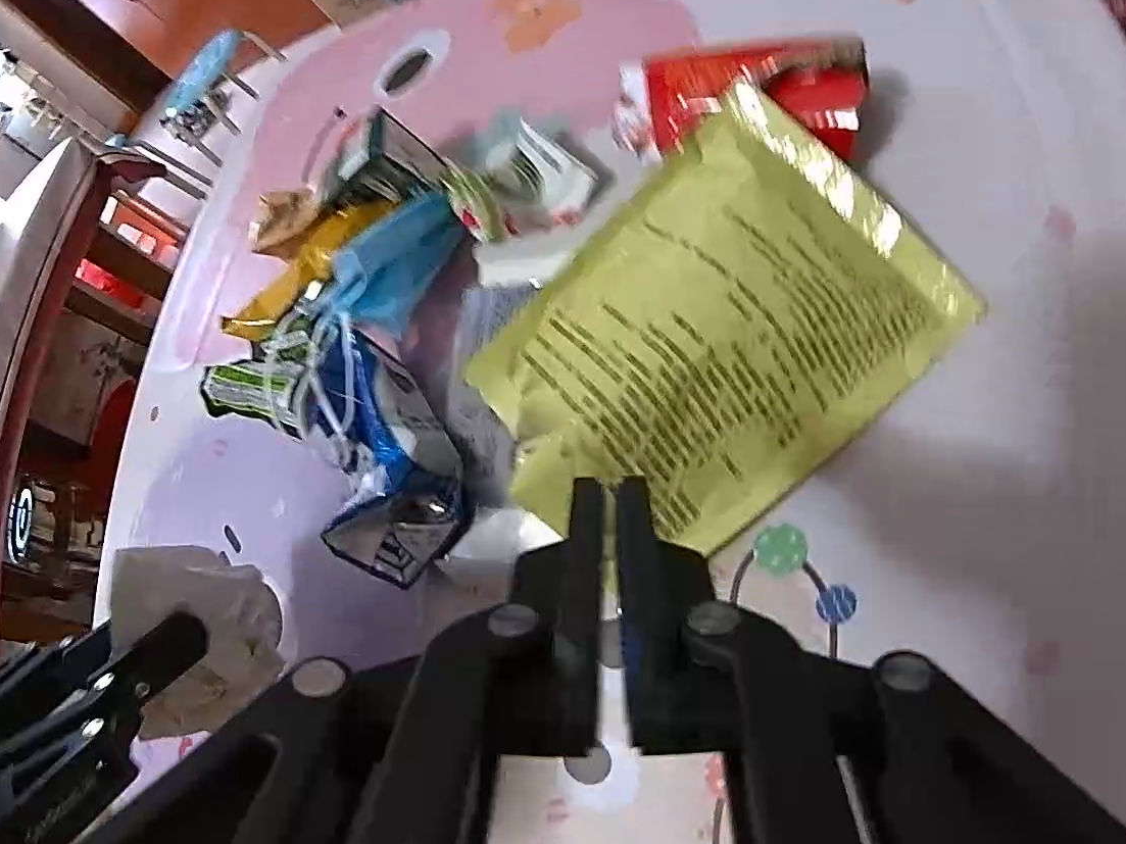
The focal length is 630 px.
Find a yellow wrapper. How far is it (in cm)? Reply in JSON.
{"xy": [752, 307], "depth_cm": 18.8}
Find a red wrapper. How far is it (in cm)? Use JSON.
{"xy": [815, 78], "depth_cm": 20.4}
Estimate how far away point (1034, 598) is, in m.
0.142
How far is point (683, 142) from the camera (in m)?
0.212
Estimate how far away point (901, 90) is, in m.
0.232
